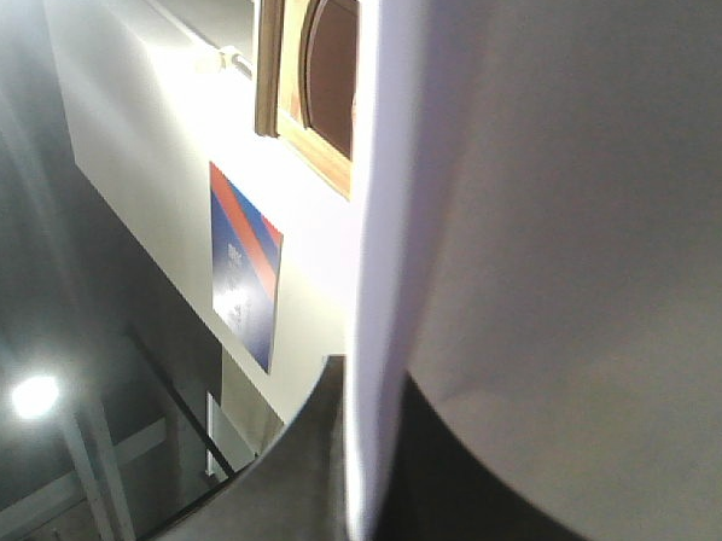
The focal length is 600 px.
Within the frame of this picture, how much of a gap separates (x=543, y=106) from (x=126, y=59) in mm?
1792

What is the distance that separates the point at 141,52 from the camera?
1.637 meters

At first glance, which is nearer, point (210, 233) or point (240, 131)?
point (240, 131)

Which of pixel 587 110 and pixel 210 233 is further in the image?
pixel 210 233

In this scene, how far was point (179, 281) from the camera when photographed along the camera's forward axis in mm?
2170

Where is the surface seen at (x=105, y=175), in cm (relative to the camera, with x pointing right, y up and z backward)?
(-98.9, 36.9, -230.9)

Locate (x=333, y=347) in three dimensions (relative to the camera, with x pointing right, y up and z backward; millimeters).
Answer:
(-67, -188, -1467)

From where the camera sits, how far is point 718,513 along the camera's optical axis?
13.26 inches

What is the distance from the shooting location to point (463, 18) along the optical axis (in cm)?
17.7

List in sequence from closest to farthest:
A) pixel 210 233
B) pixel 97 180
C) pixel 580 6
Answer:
pixel 580 6 → pixel 210 233 → pixel 97 180

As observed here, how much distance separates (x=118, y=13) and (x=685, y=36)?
1.809 m

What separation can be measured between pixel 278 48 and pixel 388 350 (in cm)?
112.0

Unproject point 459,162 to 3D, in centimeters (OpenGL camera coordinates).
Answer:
(3.3, 3.7, -20.0)

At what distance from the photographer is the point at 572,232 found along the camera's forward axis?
21.8 centimetres

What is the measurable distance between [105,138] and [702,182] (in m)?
2.238

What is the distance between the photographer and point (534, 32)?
7.64 inches

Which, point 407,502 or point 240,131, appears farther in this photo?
point 240,131

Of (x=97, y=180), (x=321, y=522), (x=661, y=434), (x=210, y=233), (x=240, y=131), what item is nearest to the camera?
(x=321, y=522)

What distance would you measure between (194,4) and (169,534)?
190.9 centimetres

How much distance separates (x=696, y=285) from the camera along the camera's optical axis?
0.747 feet

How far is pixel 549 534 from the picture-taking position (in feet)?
0.213

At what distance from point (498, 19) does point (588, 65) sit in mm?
36

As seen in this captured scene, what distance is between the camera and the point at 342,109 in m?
1.072
